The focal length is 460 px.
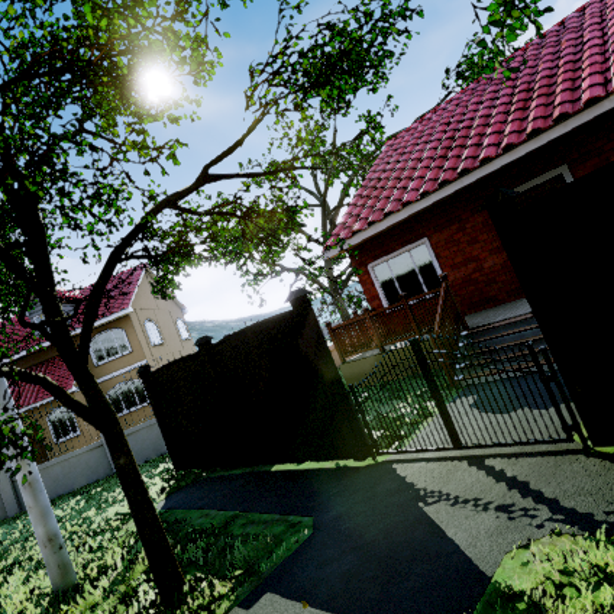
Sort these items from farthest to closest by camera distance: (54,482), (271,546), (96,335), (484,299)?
(96,335)
(54,482)
(484,299)
(271,546)

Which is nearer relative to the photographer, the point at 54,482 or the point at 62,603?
the point at 62,603

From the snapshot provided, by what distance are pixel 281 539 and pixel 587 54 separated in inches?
410

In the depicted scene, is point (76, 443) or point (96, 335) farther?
point (96, 335)

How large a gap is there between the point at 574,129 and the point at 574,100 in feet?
1.74

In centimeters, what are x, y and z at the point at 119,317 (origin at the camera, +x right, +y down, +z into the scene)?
(-1039, 53, 2561)

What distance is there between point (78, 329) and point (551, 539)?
25809 mm

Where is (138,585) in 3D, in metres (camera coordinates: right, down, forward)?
(-2.03, 3.33, 5.74)

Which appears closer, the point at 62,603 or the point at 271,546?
the point at 271,546

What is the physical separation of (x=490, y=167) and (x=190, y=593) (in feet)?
28.6

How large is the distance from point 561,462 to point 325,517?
2632 millimetres

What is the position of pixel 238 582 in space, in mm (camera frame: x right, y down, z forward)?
(-722, 2866, 5004)

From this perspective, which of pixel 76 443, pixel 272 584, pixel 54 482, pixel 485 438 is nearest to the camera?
pixel 272 584

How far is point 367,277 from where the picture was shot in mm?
12872

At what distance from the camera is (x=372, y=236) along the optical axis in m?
12.1

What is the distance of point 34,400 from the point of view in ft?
76.6

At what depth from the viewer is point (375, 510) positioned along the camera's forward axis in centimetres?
524

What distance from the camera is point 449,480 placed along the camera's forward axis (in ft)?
17.2

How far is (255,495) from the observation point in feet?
24.1

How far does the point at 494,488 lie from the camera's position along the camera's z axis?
15.3 ft

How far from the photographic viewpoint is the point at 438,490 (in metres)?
5.11

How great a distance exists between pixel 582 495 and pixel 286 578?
281 cm

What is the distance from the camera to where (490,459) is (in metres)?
5.31
